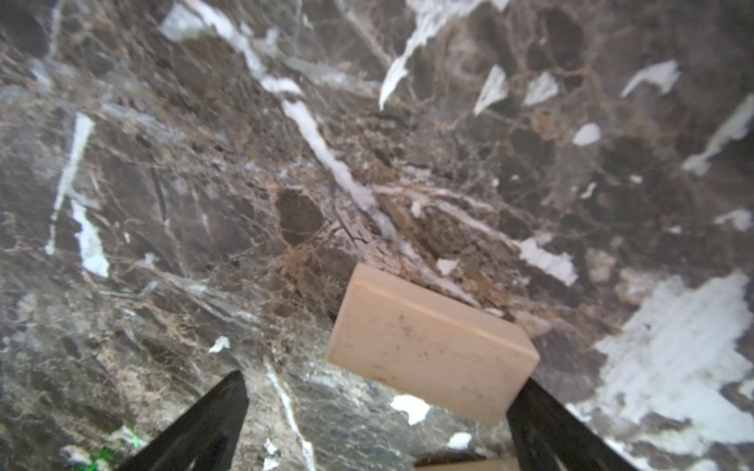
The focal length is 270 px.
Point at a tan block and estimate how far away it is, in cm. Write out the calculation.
Pixel: (409, 337)
Edges: (339, 310), (523, 383)
Size in the image = √((523 − 339)² + (383 − 310)²) = 198 px
Actual size ≈ 6.0 cm
Depth = focal length × actual size ÷ size in the image = 270 × 6.0 ÷ 198 = 8.2 cm
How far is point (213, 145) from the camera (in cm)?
8.6
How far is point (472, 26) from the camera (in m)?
0.070
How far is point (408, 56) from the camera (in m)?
0.074
